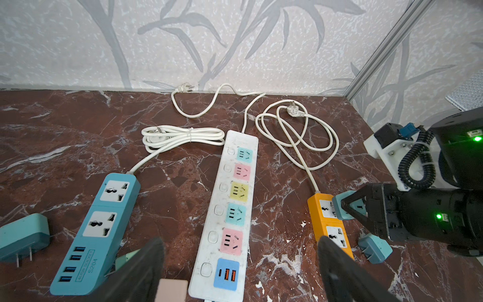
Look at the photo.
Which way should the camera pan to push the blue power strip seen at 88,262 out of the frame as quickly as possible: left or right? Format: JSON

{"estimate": "right"}

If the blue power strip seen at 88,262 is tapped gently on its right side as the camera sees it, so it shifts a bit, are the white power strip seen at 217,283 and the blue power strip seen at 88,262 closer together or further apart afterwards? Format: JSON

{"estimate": "further apart"}

